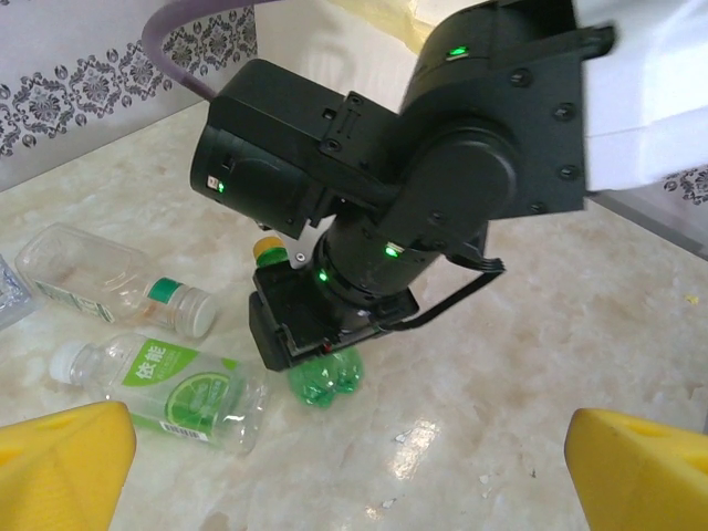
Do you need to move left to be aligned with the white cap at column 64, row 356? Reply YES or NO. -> YES
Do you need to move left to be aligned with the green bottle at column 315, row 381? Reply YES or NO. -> YES
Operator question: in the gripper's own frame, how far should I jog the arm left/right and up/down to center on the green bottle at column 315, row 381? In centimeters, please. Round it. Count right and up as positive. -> (-3, -16)
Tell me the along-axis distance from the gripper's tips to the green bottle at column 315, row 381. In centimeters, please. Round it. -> 20
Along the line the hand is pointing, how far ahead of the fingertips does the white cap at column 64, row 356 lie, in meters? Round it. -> 0.21
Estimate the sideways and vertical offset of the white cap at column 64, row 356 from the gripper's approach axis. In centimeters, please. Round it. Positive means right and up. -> (-23, -15)
